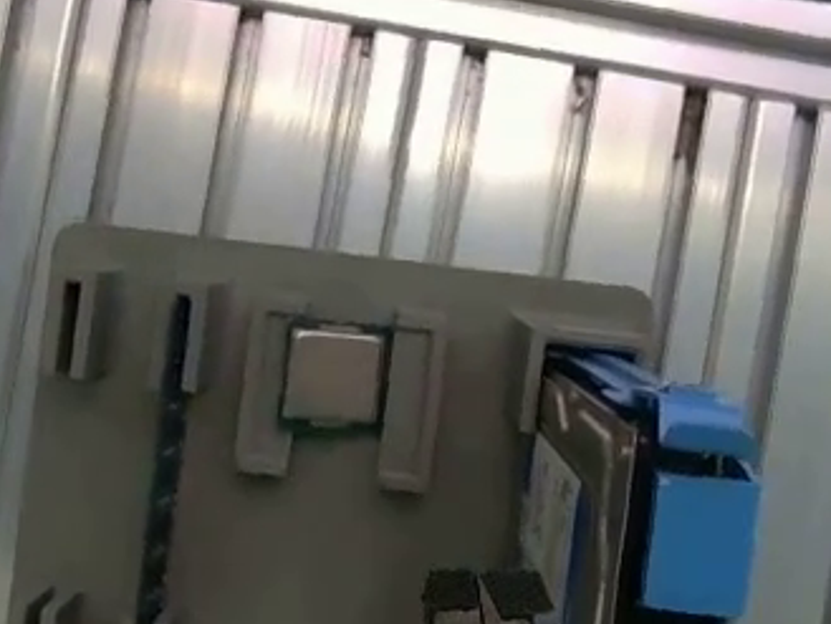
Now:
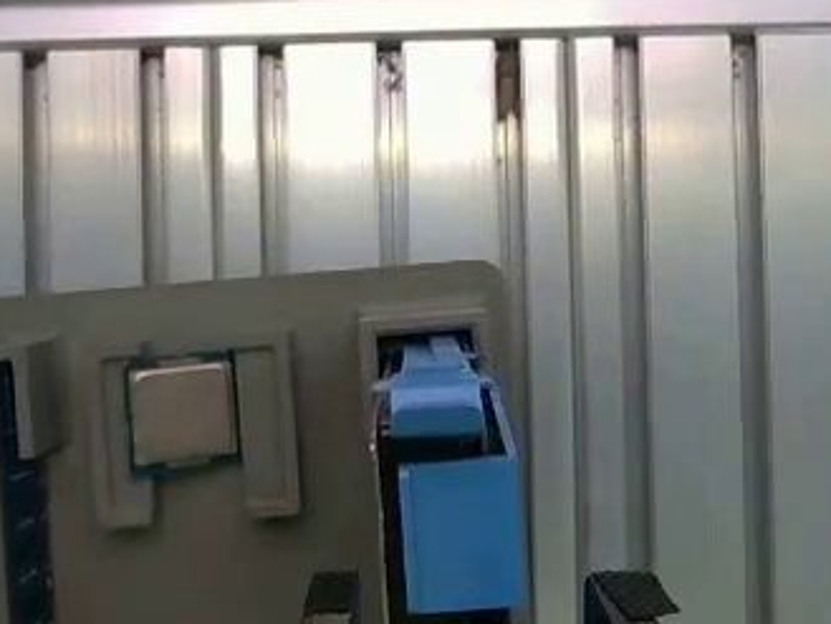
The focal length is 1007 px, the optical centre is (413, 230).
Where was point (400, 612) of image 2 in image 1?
[627, 604]
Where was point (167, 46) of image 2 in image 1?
[380, 30]
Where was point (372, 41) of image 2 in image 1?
[572, 63]
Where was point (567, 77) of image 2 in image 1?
[745, 133]
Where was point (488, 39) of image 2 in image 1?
[681, 83]
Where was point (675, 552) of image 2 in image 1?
[762, 598]
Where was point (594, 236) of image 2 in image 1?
[742, 288]
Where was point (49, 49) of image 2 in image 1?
[267, 9]
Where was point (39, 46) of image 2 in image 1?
[258, 4]
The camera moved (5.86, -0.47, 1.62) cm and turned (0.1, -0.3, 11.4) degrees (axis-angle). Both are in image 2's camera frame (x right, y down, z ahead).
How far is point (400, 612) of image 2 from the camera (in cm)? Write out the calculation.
In image 1: (627, 604)
Lens distortion: small
Corrected for the turn = (627, 604) rotated by (-0.1, 0.3, -11.4) degrees = (703, 556)
Parallax in x = 703 - 400 = 303 px
Pixels from centre = 703 - 413 = 290 px
Depth = (focal length · move right - pixels from centre · move ahead) / parallax = (1007 · 5.86 - 290 · 1.62) / 303 = (5901.02 - 469.8) / 303 = 5431.22 / 303 = 17.9 cm
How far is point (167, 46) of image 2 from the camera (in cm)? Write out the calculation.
In image 1: (380, 30)
Lens distortion: small
Corrected for the turn = (380, 30) rotated by (-0.1, 0.3, -11.4) degrees = (347, 42)
Parallax in x = 347 - 167 = 180 px
Pixels from centre = 347 - 413 = -66 px
Depth = (focal length · move right - pixels from centre · move ahead) / parallax = (1007 · 5.86 - (-66) · 1.62) / 180 = (5901.02 - (-106.92)) / 180 = 6007.94 / 180 = 33.4 cm
